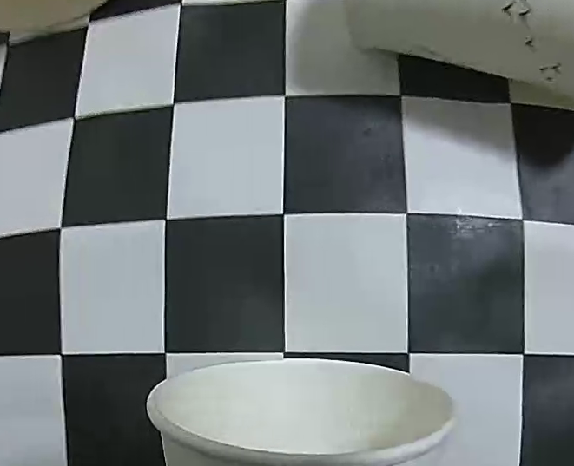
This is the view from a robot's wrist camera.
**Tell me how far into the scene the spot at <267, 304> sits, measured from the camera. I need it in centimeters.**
Looks like 16.0 cm.

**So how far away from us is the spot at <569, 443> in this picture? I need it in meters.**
Maybe 0.143 m.

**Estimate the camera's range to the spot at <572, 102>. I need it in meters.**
I'd say 0.167 m.

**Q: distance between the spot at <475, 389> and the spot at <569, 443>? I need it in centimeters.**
3.8 cm or so.

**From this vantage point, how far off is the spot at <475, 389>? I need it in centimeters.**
14.9 cm.

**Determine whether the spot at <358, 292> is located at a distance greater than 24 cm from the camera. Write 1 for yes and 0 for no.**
0

